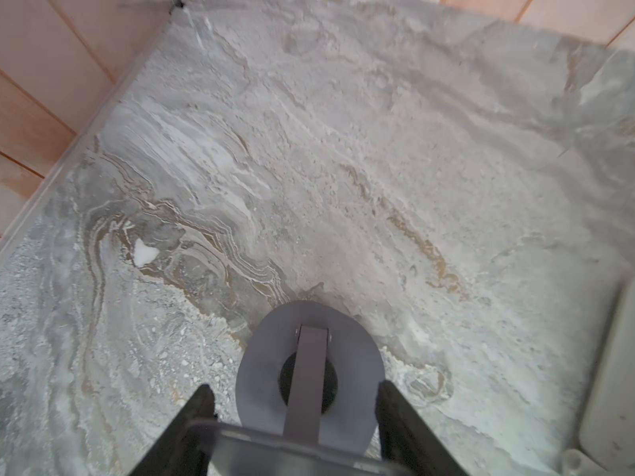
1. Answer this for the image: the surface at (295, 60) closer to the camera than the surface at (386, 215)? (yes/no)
No.
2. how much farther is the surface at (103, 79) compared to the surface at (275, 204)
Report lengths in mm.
81 millimetres.
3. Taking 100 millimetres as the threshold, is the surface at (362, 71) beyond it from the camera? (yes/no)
Yes.
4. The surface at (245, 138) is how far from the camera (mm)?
222 millimetres.
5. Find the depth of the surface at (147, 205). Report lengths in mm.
204 millimetres.
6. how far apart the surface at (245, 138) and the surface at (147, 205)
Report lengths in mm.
95 millimetres.
